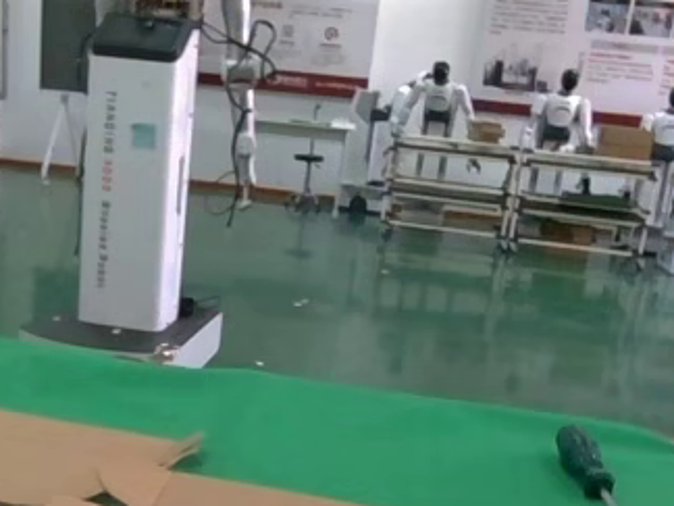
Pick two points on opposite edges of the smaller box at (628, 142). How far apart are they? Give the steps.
Physical size: about 37.5 cm
Endpoints: (599, 139), (652, 145)
Size in pixels = sqrt((652 - 599)^2 + (145 - 139)^2) = 53 px
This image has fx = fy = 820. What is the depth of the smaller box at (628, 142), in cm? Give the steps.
Depth = focal length * physical size / size in pixels = 820 * 37.5 / 53 = 580.2 cm
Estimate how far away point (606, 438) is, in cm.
73.3
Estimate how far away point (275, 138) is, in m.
6.593
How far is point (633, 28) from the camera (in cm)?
601.2
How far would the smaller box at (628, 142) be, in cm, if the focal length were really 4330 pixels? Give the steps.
Depth = focal length * physical size / size in pixels = 4330 * 37.5 / 53 = 3063.7 cm
